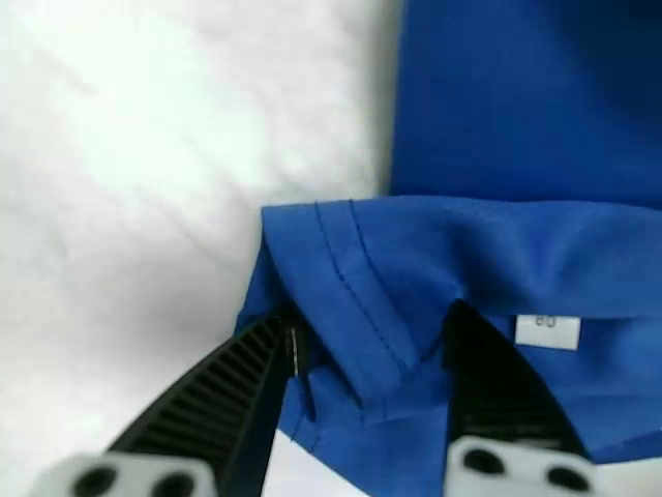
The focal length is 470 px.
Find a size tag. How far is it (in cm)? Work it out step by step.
Position in the image: (546, 326)
Edges: (515, 328), (579, 334)
Span in pixels = √((579 - 515)² + (334 - 328)²) = 64 px
True span ≈ 1.8 cm
Distance = focal length · true span / span in pixels = 470 · 1.8 / 64 = 13.2 cm
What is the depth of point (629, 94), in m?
0.104
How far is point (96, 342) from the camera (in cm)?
13.5
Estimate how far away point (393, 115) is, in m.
0.109
